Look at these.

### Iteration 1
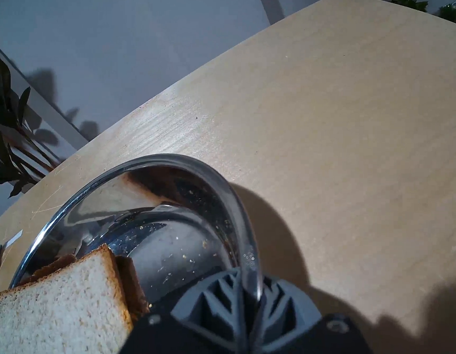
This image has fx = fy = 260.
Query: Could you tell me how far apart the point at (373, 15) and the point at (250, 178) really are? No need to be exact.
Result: ~225 millimetres
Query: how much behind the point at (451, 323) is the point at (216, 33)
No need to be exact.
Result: ~1250 millimetres

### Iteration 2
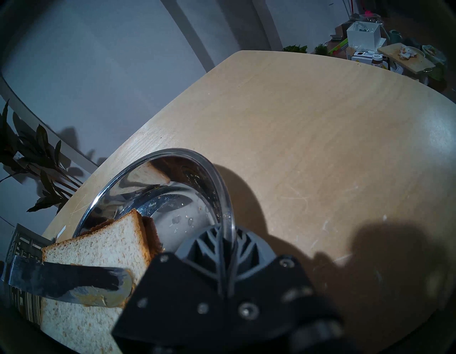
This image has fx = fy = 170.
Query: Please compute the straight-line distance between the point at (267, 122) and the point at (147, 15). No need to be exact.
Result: ~1415 millimetres
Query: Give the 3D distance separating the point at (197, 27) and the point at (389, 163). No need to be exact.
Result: ~1744 millimetres
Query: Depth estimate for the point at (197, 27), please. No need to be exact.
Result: ~1277 millimetres
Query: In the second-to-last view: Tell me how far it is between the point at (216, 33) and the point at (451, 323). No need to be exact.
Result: ~1493 millimetres
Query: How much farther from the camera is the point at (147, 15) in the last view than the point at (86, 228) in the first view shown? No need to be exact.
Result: 777 millimetres

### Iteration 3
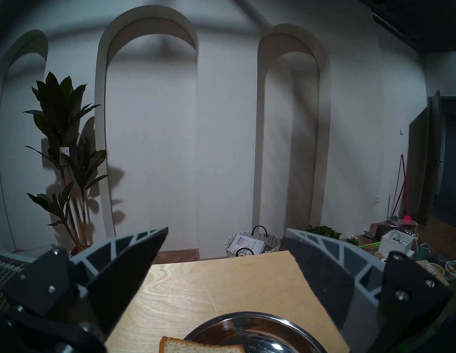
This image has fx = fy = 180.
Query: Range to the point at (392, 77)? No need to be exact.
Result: ~2096 millimetres

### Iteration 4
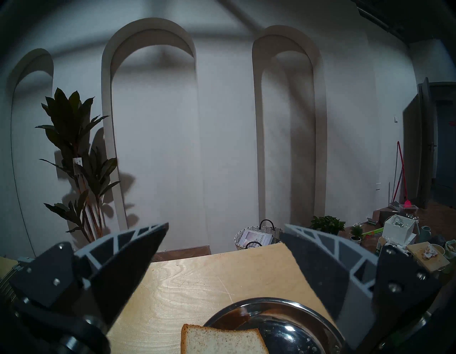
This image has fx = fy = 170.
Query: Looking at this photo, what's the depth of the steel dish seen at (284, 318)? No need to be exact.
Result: ~238 millimetres
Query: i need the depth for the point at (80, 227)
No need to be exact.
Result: ~1174 millimetres
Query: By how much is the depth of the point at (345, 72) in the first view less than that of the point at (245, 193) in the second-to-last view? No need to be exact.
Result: 1426 millimetres
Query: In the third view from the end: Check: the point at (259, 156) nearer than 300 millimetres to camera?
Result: yes
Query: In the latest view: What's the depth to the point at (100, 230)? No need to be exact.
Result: ~1328 millimetres
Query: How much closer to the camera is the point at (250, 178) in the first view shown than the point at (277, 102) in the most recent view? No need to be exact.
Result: 1576 millimetres
